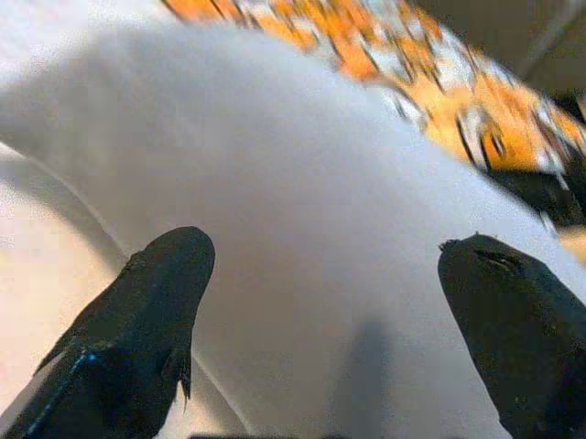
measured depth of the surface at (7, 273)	9.3 inches
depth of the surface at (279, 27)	23.8 inches
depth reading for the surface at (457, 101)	23.2 inches
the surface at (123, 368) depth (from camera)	2.4 inches
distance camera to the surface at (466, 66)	26.0 inches
